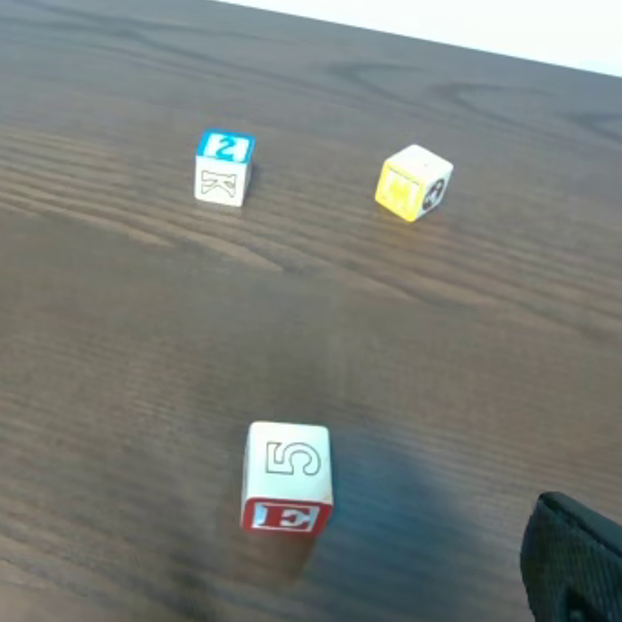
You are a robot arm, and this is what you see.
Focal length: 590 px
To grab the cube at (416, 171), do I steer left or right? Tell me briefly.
That's right.
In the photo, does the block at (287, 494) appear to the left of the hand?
no
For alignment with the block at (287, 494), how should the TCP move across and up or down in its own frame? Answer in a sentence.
It's 1.4 cm right and 7.1 cm down in the gripper's frame.
